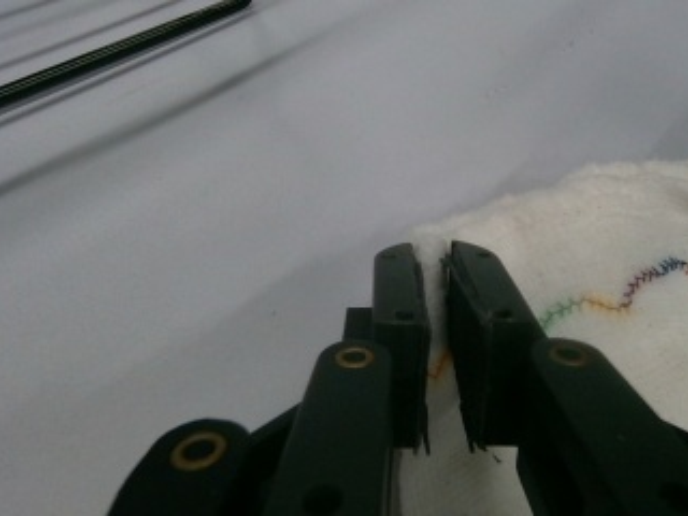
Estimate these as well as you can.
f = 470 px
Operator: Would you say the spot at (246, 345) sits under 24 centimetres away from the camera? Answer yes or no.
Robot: Yes
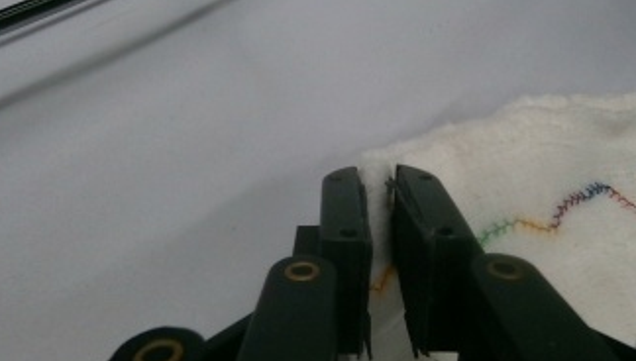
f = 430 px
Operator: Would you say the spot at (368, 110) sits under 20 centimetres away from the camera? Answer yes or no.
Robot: Yes
